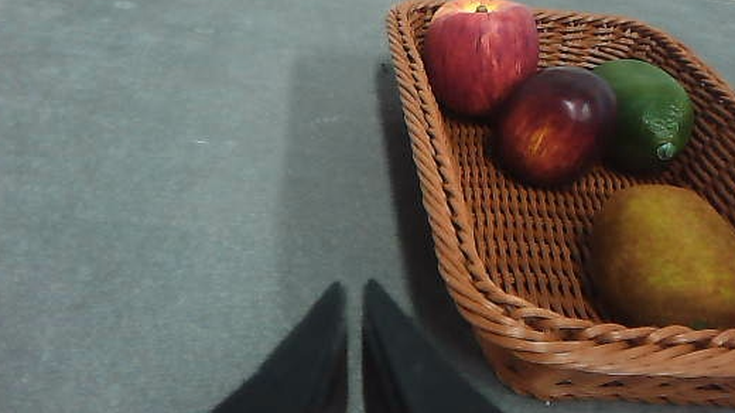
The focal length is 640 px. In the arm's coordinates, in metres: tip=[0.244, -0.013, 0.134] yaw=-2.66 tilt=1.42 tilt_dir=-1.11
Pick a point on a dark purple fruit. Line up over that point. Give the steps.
Dark purple fruit: at (556, 125)
Going straight down, the gripper lands: below the image
Error right in the image ≈ 0.108 m
Error up in the image ≈ 0.196 m
Image right, in the arm's axes = (cos(yaw), sin(yaw)) = (cos(-2.66), sin(-2.66)) = (-0.886, -0.463)
Image up, in the arm's axes = (-sin(yaw), cos(yaw)) = (0.463, -0.886)
Move = error right · image right + error up · image up = 0.108 · (-0.886, -0.463) + 0.196 · (0.463, -0.886) = (-0.005, -0.224) m
New position = tip + move = (0.244, -0.013) + (-0.005, -0.224) = (0.239, -0.237) m
Length of the move = √((-0.005)² + (-0.224)²) = 0.224 m
Lined up already (within 0.02 m)? 0.224 ≥ 0.02, so no
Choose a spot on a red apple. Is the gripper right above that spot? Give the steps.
Red apple: at (479, 54)
Going straight down, the gripper lands: below the image
Error right in the image ≈ 0.076 m
Error up in the image ≈ 0.256 m
Image right, in the arm's axes = (cos(yaw), sin(yaw)) = (cos(-2.66), sin(-2.66)) = (-0.886, -0.463)
Image up, in the arm's axes = (-sin(yaw), cos(yaw)) = (0.463, -0.886)
Move = error right · image right + error up · image up = 0.076 · (-0.886, -0.463) + 0.256 · (0.463, -0.886) = (0.051, -0.262) m
New position = tip + move = (0.244, -0.013) + (0.051, -0.262) = (0.295, -0.275) m
Length of the move = √(0.051² + (-0.262)²) = 0.267 m
Lined up (within 0.02 m)? 0.267 ≥ 0.02, so no
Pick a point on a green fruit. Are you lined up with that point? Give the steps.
Green fruit: at (645, 112)
Going straight down, the gripper lands: below the image
Error right in the image ≈ 0.165 m
Error up in the image ≈ 0.222 m
Image right, in the arm's axes = (cos(yaw), sin(yaw)) = (cos(-2.66), sin(-2.66)) = (-0.886, -0.463)
Image up, in the arm's axes = (-sin(yaw), cos(yaw)) = (0.463, -0.886)
Move = error right · image right + error up · image up = 0.165 · (-0.886, -0.463) + 0.222 · (0.463, -0.886) = (-0.043, -0.273) m
New position = tip + move = (0.244, -0.013) + (-0.043, -0.273) = (0.201, -0.286) m
Length of the move = √((-0.043)² + (-0.273)²) = 0.276 m
Lined up (within 0.02 m)? 0.276 ≥ 0.02, so no
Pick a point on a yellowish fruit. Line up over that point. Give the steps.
Yellowish fruit: at (669, 256)
Going straight down, the gripper lands: below the image
Error right in the image ≈ 0.134 m
Error up in the image ≈ 0.112 m
Image right, in the arm's axes = (cos(yaw), sin(yaw)) = (cos(-2.66), sin(-2.66)) = (-0.886, -0.463)
Image up, in the arm's axes = (-sin(yaw), cos(yaw)) = (0.463, -0.886)
Move = error right · image right + error up · image up = 0.134 · (-0.886, -0.463) + 0.112 · (0.463, -0.886) = (-0.067, -0.161) m
New position = tip + move = (0.244, -0.013) + (-0.067, -0.161) = (0.177, -0.174) m
Length of the move = √((-0.067)² + (-0.161)²) = 0.174 m
Lined up already (within 0.02 m)? 0.174 ≥ 0.02, so no
